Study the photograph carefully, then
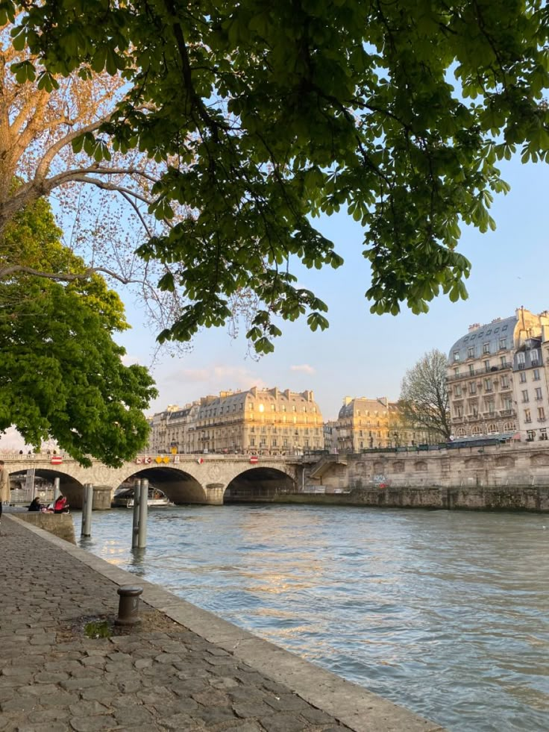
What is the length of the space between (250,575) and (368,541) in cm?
1016

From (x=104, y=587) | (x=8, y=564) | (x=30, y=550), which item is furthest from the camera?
(x=30, y=550)

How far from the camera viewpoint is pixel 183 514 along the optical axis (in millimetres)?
47281

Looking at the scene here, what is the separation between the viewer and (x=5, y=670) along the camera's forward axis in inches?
163

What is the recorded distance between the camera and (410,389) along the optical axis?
63.3 m

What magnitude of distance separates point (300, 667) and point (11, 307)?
13149mm

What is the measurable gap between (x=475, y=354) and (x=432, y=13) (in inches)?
2902

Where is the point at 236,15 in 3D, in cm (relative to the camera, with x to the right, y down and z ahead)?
(-22, -200, 347)

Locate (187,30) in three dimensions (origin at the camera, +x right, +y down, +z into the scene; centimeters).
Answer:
(-69, -265, 482)

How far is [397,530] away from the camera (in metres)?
27.7

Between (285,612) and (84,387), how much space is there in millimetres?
9230

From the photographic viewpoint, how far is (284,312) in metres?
6.40

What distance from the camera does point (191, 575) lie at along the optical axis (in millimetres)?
14008

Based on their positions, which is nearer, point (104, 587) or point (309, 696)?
point (309, 696)

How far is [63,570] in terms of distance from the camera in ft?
29.0

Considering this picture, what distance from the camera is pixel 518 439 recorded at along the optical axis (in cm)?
5403

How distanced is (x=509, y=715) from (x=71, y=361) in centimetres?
1361

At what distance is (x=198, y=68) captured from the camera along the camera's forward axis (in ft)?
15.4

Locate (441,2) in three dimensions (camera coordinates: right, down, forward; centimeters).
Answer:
(97, -211, 354)

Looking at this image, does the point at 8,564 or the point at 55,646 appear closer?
the point at 55,646

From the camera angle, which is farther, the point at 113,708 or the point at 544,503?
the point at 544,503

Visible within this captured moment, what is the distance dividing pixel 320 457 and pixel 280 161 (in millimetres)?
63121

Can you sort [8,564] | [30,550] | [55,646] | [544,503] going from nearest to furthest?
[55,646] < [8,564] < [30,550] < [544,503]
